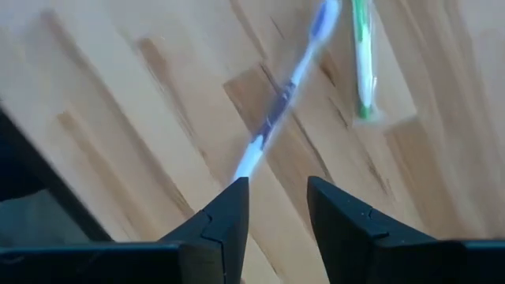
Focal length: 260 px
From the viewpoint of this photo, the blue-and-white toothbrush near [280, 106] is 8.5 inches away.
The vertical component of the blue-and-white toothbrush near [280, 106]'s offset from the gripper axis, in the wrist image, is 0.3 inches up.
